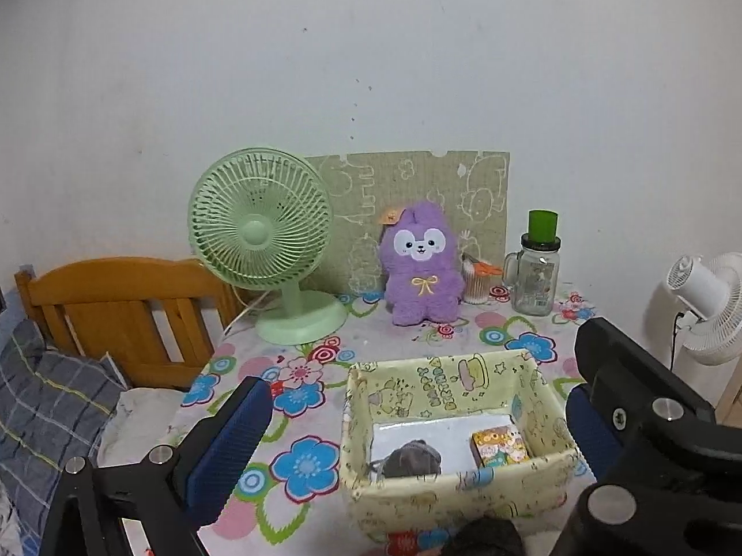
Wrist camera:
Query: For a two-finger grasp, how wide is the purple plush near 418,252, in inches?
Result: 5.0 inches.
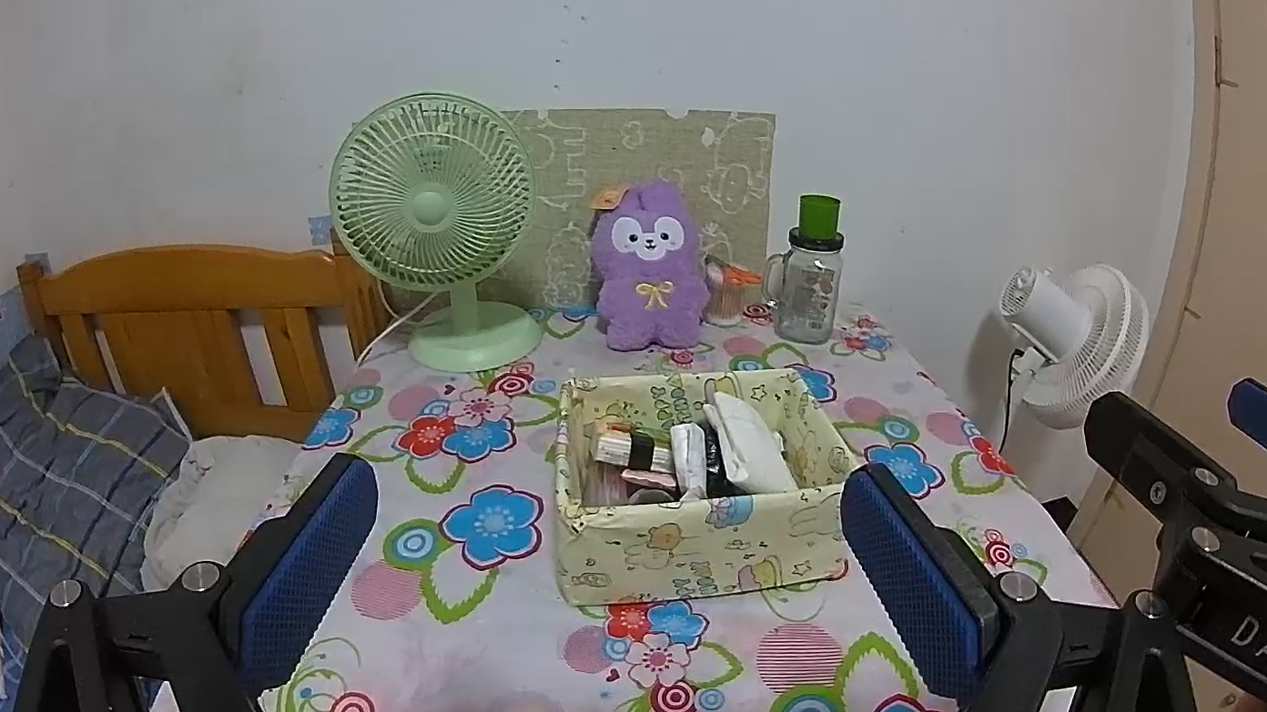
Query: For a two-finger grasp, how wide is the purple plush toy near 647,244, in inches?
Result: 5.1 inches.
